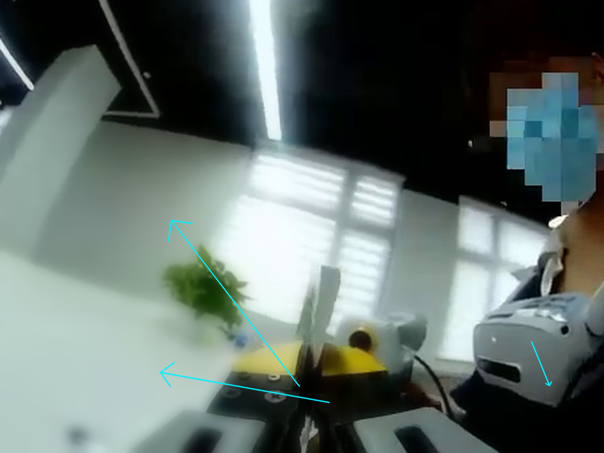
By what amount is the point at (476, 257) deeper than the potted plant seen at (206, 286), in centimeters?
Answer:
161 cm
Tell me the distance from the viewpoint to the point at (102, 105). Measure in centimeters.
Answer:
227 cm
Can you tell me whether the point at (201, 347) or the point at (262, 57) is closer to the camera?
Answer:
the point at (201, 347)
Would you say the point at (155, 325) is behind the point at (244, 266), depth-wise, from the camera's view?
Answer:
no
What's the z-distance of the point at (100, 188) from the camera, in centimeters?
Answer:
275 cm
